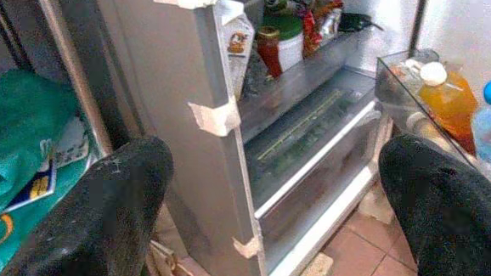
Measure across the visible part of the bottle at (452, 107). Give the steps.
Real span ≈ 7.3 cm
Edge pixels: (434, 119), (472, 95)
Span in pixels = √((472 - 434)² + (119 - 95)²) = 45 px
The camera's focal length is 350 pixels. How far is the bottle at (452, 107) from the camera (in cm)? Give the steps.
Depth = focal length × real span / span in pixels = 350 × 7.3 / 45 = 56.8 cm
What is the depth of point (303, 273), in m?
0.830
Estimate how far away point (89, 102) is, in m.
0.444
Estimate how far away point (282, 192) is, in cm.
60.4
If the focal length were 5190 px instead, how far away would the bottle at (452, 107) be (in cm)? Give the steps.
Depth = focal length × real span / span in pixels = 5190 × 7.3 / 45 = 841.9 cm
